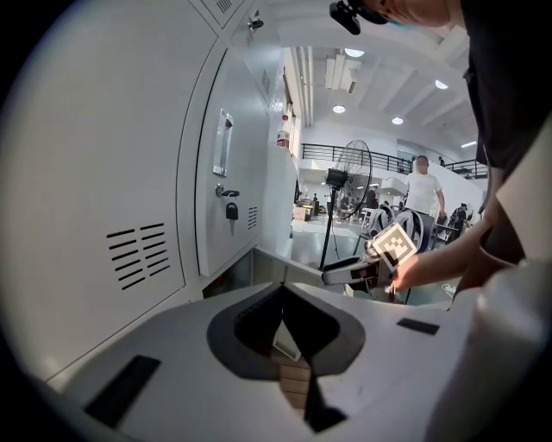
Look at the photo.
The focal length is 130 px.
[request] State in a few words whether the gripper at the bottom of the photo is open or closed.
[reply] Its tips look closed together.
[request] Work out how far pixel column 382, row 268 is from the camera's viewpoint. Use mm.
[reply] In camera coordinates, pixel column 382, row 268 has a depth of 192 mm.
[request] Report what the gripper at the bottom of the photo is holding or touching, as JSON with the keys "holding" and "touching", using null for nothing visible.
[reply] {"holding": null, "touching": null}
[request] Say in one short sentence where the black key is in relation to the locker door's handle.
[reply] The black key hangs just below the handle on the locker door.
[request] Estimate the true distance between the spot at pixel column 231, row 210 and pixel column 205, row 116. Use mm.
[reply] The direct distance between the spot at pixel column 231, row 210 and pixel column 205, row 116 works out to 151 mm.
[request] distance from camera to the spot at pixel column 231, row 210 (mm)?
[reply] The z-distance from the camera to the spot at pixel column 231, row 210 is 188 mm.
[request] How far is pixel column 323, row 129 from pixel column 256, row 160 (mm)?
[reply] The vector from pixel column 323, row 129 to pixel column 256, row 160 has a length of 6484 mm.
